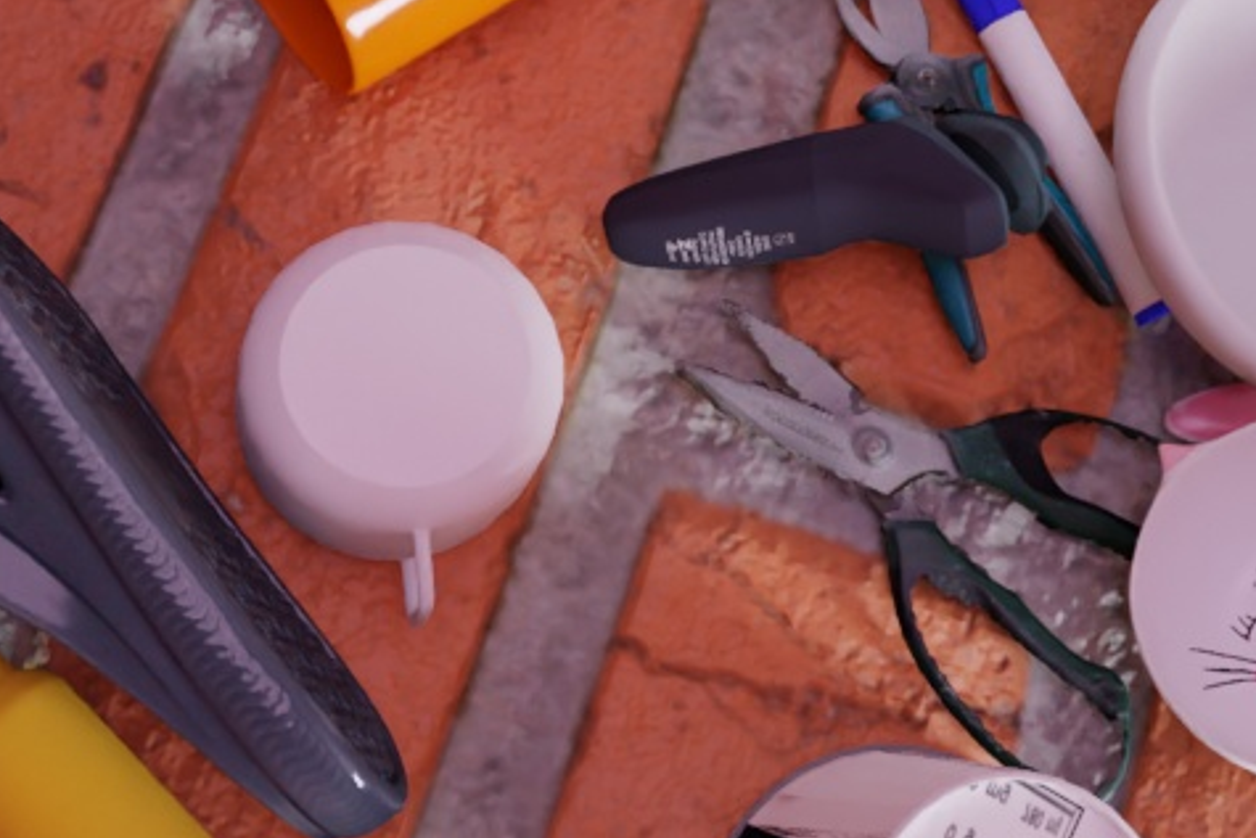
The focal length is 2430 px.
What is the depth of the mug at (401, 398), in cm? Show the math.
Edges: (503, 254), (293, 526)
Physical size across the view: about 10.1 cm
Apparent size = sqrt((503 - 293)^2 + (526 - 254)^2) = 344 px
Depth = focal length * physical size / apparent size = 2430 * 10.1 / 344 = 71.3 cm
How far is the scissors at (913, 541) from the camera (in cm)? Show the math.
Edges: (685, 370), (1126, 792)
Physical size across the view: about 19.4 cm
Apparent size = sqrt((1126 - 685)^2 + (792 - 370)^2) = 610 px
Depth = focal length * physical size / apparent size = 2430 * 19.4 / 610 = 77.3 cm
